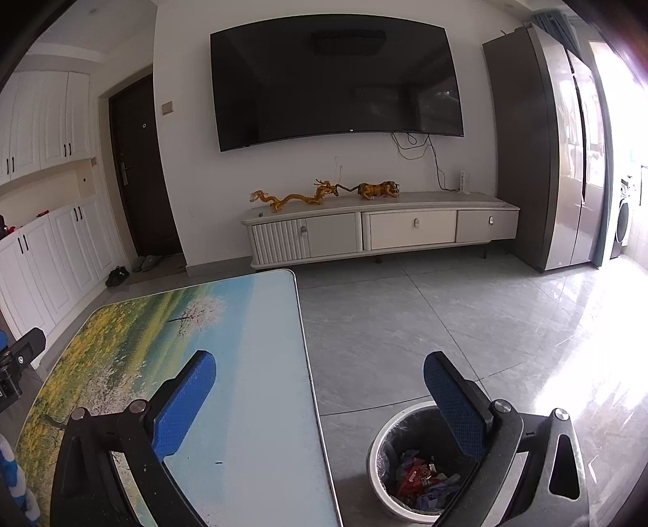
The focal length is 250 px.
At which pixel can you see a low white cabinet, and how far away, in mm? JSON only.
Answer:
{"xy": [380, 231], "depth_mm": 1338}

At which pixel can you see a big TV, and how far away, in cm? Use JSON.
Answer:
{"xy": [335, 81], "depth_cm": 109.6}

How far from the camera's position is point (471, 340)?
0.870 metres

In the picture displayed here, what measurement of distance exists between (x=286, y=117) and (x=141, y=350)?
53.93 inches

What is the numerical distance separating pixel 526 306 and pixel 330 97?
157.8 centimetres

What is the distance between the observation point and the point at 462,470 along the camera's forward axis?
34.9cm

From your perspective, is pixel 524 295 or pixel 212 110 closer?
pixel 524 295

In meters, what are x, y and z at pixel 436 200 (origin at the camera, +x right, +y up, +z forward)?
(0.694, 0.488, 1.309)

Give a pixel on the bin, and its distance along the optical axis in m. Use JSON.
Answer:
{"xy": [380, 437], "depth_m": 0.369}

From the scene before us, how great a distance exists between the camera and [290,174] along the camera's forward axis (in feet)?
4.611

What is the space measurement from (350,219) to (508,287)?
39.57 inches

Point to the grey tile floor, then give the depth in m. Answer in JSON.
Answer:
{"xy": [445, 316], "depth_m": 1.023}

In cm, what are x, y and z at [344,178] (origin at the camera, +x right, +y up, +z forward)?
(15.1, 64.1, 144.6)

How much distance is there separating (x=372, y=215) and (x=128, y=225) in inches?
96.51

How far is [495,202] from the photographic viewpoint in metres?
1.289

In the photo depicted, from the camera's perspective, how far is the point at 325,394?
0.765 m

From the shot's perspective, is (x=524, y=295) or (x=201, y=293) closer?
(x=201, y=293)

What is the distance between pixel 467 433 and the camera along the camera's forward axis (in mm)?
64

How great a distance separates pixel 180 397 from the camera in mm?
73

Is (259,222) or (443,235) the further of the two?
(443,235)

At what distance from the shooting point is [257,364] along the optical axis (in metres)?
0.304
